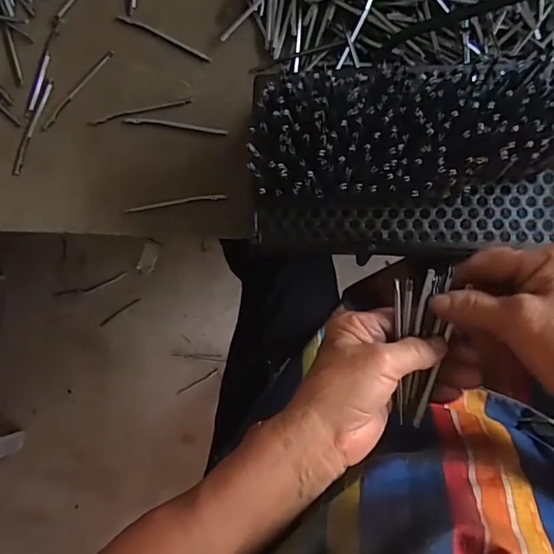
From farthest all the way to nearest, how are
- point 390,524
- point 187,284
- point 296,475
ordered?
1. point 187,284
2. point 296,475
3. point 390,524

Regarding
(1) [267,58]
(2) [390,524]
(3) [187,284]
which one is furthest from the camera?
(3) [187,284]

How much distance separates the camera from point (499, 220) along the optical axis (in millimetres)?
351

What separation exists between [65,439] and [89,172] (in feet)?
2.454

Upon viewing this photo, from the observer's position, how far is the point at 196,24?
46.3cm

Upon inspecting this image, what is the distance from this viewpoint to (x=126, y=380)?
1.011 m

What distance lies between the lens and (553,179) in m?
0.348

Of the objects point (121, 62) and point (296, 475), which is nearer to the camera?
point (296, 475)

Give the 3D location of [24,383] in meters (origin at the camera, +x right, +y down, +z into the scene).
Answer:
(-0.564, 0.238, 1.032)

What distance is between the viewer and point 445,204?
35.4 cm

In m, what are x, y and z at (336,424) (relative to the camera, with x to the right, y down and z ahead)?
(0.036, 0.088, 0.277)

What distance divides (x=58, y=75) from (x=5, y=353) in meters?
0.790

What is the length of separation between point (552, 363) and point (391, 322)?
3.85 inches

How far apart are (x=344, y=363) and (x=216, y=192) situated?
0.810 ft

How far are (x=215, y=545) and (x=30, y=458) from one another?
906 millimetres

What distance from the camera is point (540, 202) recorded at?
0.349 metres

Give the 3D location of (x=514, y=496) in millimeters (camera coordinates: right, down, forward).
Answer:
(139, 129, 271)

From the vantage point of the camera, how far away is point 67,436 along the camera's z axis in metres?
1.003

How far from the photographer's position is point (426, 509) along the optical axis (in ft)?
0.844

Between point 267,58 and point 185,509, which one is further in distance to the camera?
point 267,58

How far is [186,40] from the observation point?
464mm

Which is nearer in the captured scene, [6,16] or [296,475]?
[296,475]

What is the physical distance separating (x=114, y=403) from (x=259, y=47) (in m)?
0.821
